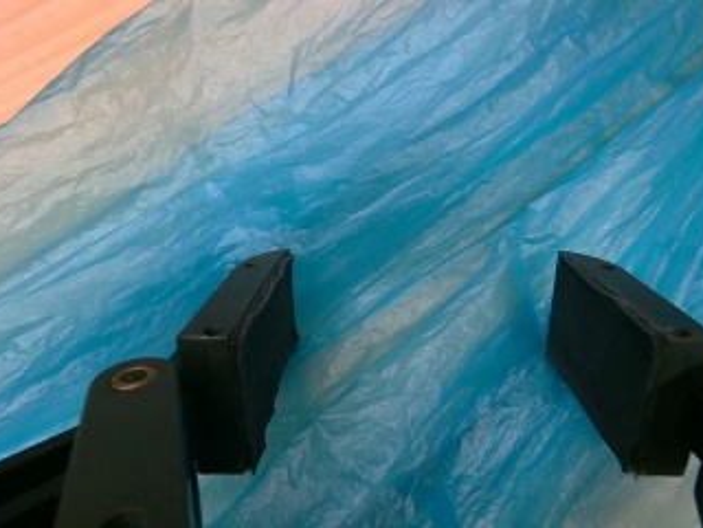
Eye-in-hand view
[request] distance the point at (460,148) and the point at (534,124)
a) 0.01m
b) 0.02m
[reply] b
[request] I need to know which is nearer the camera, the point at (460,148) or the point at (440,403).
a) the point at (460,148)
b) the point at (440,403)
[reply] b
[request] In this picture, how far from the camera is the point at (297,78)?
a) 0.12m
b) 0.06m
c) 0.03m
[reply] a
[request] whether the point at (71,73) is farther from the viewer than the point at (269,141)
a) Yes
b) No
[reply] a
[request] Estimate the real-world distance between the point at (440,403) and the point at (71,73).
a) 0.08m
b) 0.23m
c) 0.39m
d) 0.13m
[reply] d
